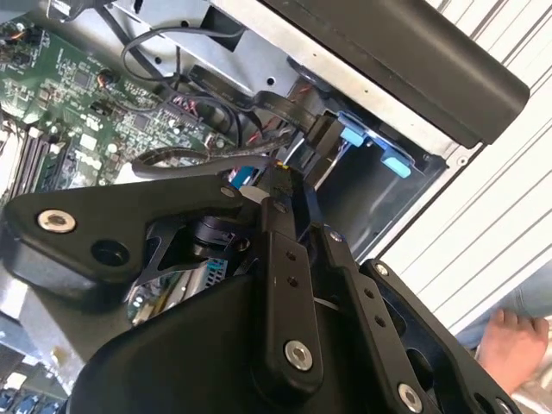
[request] How far away does the black connector located at (318, 134) sit from the point where this was shot? A rough figure will do.
[reply] 5 inches.
[request] How far away does the spot at pixel (82, 19) sit from the point where this was shot? A rough figure will do.
[reply] 11 inches.
[request] How far away does the spot at pixel (315, 195) sit from the point where this was shot? A rough figure will do.
[reply] 6 inches.
[request] How far away does the spot at pixel (442, 65) sit from the point where this was shot? A rough figure will do.
[reply] 6 inches.
[request] How far away does the spot at pixel (32, 396) sit from the point where this was shot? A rough figure will do.
[reply] 13 inches.
[request] How far away does the spot at pixel (392, 258) sit from the point where this was shot? A rough figure will do.
[reply] 16 inches.
[request] I'd like the distance from the camera to the spot at pixel (291, 188). A rough figure will do.
[reply] 6 inches.
[request] How far does the spot at pixel (424, 280) lie from the point of view of this shot? A rough figure will do.
[reply] 16 inches.
